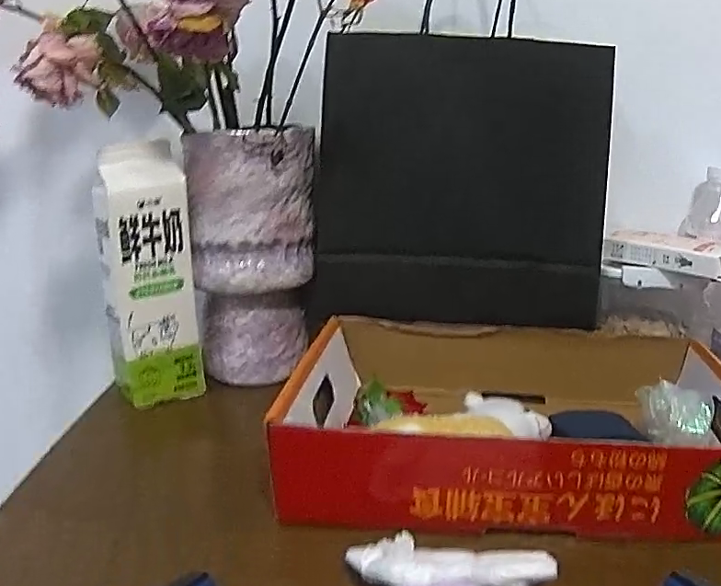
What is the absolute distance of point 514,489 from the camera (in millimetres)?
383

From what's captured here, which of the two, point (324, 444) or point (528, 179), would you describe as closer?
point (324, 444)

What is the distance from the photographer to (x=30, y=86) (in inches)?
18.64

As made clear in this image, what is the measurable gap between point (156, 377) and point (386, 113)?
307 mm

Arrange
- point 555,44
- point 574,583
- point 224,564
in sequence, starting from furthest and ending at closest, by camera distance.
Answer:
point 555,44 → point 224,564 → point 574,583

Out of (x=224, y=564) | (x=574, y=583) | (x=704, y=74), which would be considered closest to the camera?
(x=574, y=583)

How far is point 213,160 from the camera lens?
584 mm

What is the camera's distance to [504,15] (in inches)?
25.79

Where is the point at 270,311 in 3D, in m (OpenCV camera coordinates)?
(-0.083, 0.016, 0.633)

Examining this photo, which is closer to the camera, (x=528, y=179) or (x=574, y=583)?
(x=574, y=583)

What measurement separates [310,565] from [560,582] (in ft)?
0.476

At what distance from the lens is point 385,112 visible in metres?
0.582

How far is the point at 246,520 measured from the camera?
420 millimetres

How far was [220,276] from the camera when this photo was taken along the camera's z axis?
0.605m

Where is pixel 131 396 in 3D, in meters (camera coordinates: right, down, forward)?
(-0.208, 0.088, 0.593)

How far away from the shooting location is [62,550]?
38.6 cm

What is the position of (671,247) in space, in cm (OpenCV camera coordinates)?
(28.2, -5.0, 58.5)

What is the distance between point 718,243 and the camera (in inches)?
23.72

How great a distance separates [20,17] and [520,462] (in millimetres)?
722

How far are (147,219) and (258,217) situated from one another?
3.82 inches

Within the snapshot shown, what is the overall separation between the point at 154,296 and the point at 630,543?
1.414ft

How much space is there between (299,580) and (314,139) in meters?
0.394
